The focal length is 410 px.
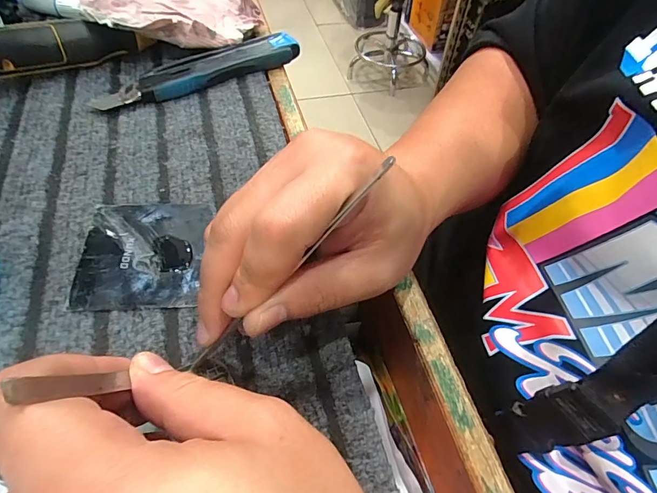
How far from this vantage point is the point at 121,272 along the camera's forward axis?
0.239 metres

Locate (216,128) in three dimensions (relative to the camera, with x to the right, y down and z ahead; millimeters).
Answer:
(-89, -94, 328)

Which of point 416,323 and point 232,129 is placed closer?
point 416,323

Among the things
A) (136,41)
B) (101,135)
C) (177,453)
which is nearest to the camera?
(177,453)

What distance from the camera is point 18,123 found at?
1.037 ft

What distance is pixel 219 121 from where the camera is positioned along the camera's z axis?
33.3 centimetres

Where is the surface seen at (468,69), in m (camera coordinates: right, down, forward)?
(0.117, -0.148, 0.346)

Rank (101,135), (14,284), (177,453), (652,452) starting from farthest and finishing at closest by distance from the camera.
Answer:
(101,135), (14,284), (652,452), (177,453)

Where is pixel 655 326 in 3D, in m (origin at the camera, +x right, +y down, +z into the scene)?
(0.160, 0.040, 0.203)

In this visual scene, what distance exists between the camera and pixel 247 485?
0.104 meters

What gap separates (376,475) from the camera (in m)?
0.186

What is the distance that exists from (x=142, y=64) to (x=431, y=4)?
193.7 centimetres

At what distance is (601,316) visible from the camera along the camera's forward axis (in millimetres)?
256

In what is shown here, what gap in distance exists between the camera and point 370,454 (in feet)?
0.629

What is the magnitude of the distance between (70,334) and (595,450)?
29.0 centimetres

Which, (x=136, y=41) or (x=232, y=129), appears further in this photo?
(x=136, y=41)

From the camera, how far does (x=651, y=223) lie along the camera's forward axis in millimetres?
211

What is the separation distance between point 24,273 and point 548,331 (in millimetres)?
323

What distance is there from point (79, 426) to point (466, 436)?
0.170 meters

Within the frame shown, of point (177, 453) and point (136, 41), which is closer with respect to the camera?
point (177, 453)

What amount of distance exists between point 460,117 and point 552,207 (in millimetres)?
88

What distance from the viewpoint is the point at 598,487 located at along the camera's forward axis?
0.235m

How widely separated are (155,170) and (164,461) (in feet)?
0.767
